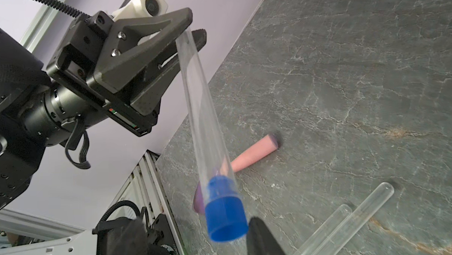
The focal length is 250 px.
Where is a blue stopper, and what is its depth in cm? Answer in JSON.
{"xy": [226, 218], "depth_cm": 8.8}
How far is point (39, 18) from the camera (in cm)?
50.7
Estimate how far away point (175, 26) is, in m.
0.177
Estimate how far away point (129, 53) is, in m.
0.181
